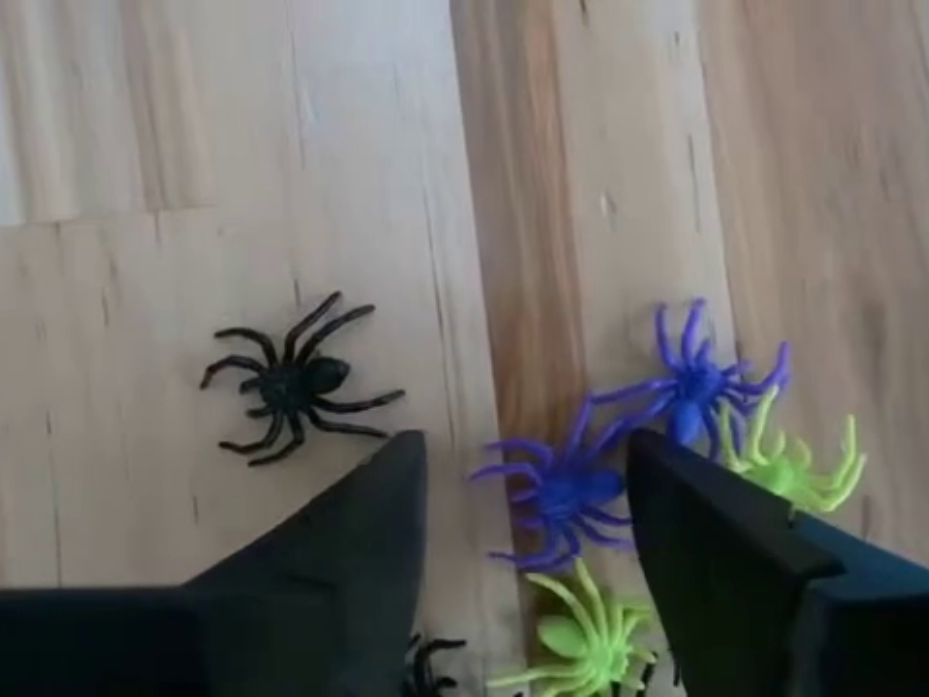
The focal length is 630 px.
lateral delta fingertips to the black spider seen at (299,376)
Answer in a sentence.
The left-right offset of the black spider seen at (299,376) with respect to the end effector is 0.041 metres to the left.

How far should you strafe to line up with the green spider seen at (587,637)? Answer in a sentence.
To line the gripper up with the green spider seen at (587,637), it needs to move 0.009 metres to the right.

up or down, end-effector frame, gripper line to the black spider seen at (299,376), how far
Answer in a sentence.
In the wrist camera image, the vertical offset of the black spider seen at (299,376) from the gripper's pointing line is 0.013 metres up.

